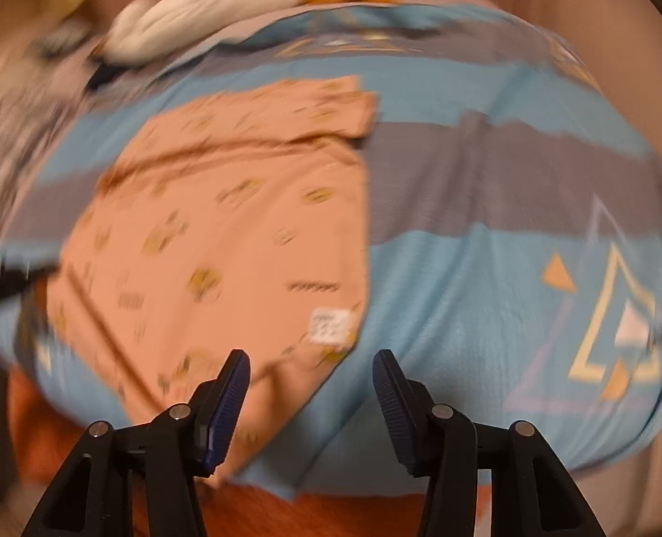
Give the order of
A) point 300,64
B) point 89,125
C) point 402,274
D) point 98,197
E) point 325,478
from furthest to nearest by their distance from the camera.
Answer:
point 89,125 > point 300,64 > point 98,197 > point 402,274 > point 325,478

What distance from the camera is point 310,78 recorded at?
0.364m

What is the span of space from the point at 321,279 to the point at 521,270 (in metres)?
0.131

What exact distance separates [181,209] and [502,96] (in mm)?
393

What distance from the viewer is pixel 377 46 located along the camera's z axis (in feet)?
1.423

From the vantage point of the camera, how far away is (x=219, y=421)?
72 millimetres

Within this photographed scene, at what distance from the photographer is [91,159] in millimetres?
365

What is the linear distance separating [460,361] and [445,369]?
11 millimetres

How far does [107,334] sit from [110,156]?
13.60 inches

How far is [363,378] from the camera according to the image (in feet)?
0.476

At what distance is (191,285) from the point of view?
186 millimetres

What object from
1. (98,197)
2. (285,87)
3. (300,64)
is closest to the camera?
(98,197)

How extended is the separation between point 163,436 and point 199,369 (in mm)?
102

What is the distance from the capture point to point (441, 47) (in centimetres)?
41.6

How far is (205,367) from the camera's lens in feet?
0.504

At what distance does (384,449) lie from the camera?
0.125 metres

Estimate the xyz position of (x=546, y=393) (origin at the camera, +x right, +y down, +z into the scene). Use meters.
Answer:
(0.129, 0.071, 0.126)

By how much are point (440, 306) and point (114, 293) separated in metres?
0.241

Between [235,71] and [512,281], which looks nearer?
[512,281]

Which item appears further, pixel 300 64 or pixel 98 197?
pixel 300 64

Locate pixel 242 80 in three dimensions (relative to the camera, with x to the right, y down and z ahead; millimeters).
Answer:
(-145, -323, 405)

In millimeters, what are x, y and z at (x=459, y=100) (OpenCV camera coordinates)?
(158, -205, 287)

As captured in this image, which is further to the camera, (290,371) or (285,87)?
(285,87)
